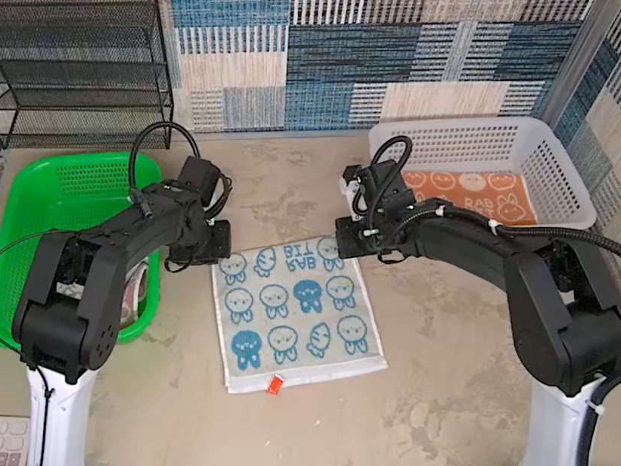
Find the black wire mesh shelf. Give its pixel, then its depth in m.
(59, 61), 1.116 m
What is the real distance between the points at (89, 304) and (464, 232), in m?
0.416
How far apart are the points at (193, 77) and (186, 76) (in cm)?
1.4
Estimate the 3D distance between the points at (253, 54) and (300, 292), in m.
0.466
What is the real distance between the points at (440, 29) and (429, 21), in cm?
3.2
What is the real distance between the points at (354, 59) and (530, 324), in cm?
70.5
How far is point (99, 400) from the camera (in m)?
0.880
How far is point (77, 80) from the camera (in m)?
1.157
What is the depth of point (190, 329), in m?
0.949
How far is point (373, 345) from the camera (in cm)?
92.6
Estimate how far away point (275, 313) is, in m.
0.960
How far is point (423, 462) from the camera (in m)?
0.821
